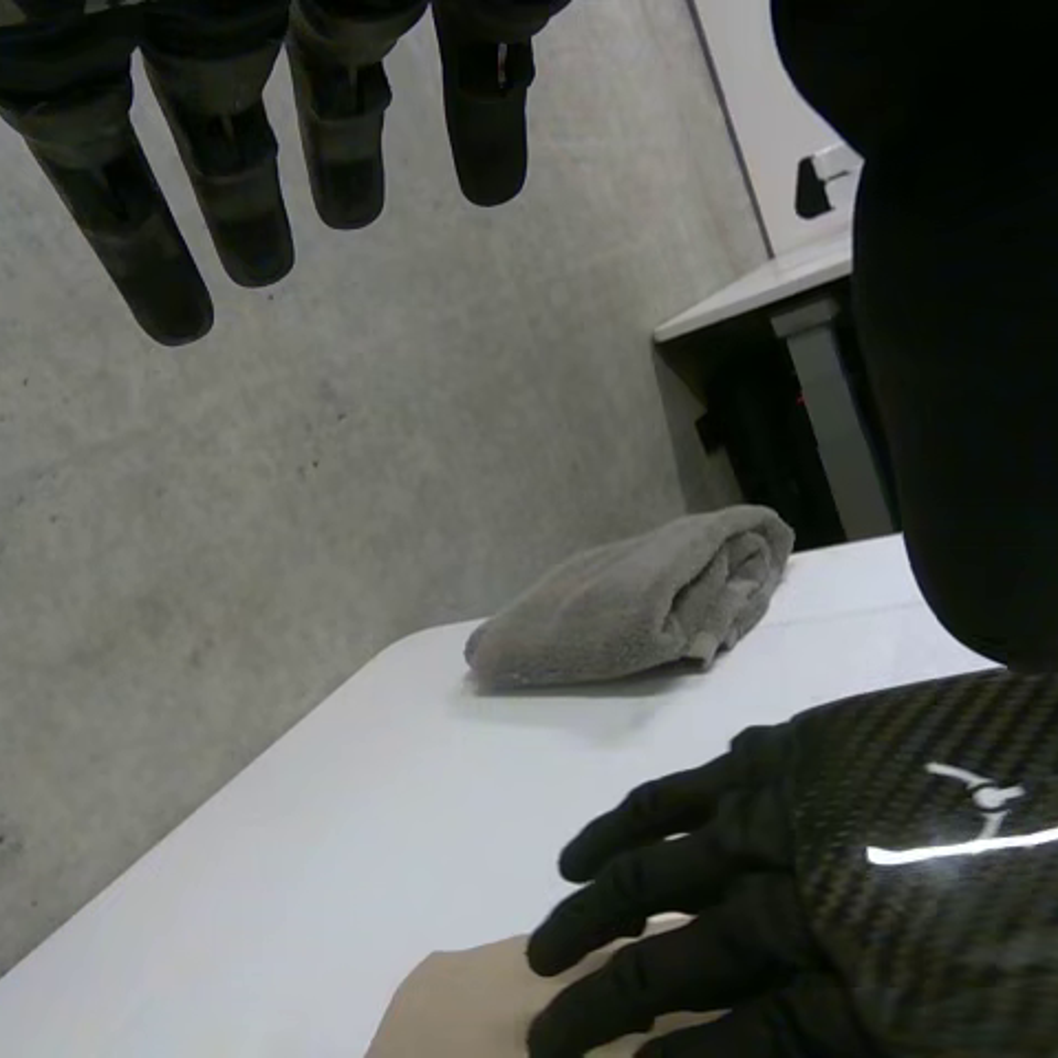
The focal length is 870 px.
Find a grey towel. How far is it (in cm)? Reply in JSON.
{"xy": [635, 598], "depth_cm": 56.9}
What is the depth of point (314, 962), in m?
0.443
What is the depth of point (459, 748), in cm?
61.6
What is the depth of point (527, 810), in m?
0.502
